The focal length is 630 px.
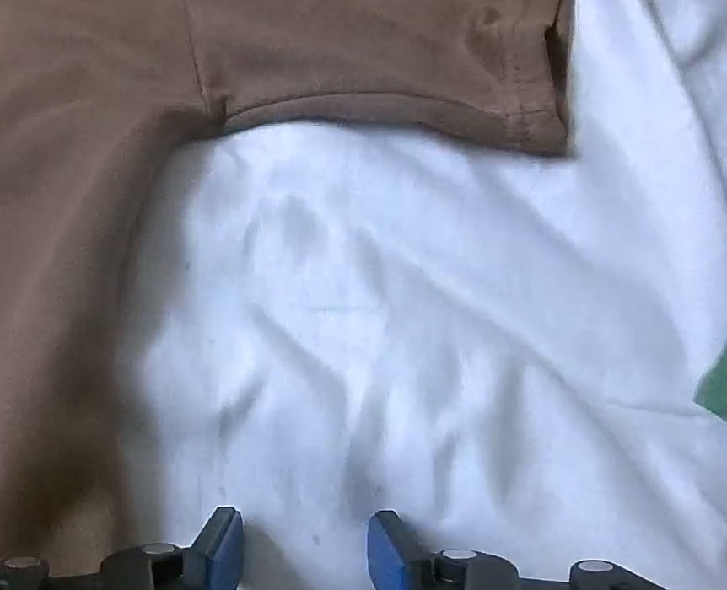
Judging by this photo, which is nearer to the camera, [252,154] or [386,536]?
[386,536]

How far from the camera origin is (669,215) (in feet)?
0.609

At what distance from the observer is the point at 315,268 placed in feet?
0.589

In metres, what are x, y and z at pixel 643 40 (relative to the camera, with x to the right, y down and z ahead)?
(0.108, -0.101, 0.212)

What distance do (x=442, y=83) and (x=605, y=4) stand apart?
8.7cm

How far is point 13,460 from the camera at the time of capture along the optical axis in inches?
5.67

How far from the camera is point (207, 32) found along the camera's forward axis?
0.712 feet

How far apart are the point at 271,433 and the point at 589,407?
0.276ft

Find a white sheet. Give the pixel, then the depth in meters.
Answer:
(449,310), 0.171 meters

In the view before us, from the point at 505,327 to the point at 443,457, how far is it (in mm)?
41

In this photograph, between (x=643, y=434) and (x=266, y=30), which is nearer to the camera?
(x=643, y=434)

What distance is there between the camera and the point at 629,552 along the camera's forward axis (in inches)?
5.45

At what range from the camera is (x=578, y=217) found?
188mm

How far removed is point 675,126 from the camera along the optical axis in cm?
19.6

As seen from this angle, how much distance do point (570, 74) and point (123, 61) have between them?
0.164m

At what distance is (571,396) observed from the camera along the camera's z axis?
0.520 feet

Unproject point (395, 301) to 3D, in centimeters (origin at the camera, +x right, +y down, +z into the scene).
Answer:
(0.9, 0.2, 17.3)

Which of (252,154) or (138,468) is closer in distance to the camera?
(138,468)
